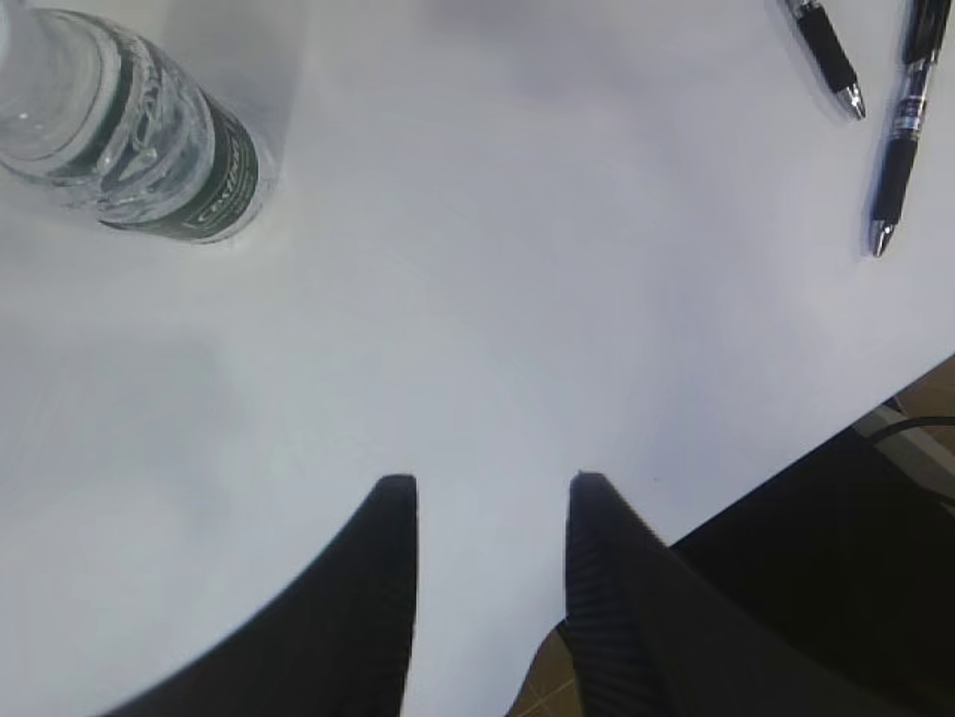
Per the wrist feed, pointing the jaws at the bottle needs a move up.
In the photo, the bottle is found to the left of the gripper.
To be level with the bottle, the gripper must still advance 0.118 metres.
